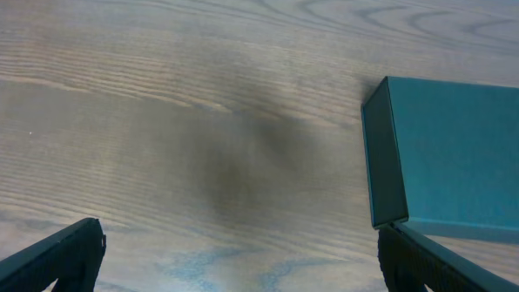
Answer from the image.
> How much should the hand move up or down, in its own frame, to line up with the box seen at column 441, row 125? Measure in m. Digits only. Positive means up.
-0.062
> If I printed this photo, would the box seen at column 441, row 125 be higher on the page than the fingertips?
yes
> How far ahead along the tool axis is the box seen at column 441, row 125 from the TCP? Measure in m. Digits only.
0.228
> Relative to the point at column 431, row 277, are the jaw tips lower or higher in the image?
higher
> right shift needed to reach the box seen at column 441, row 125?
yes
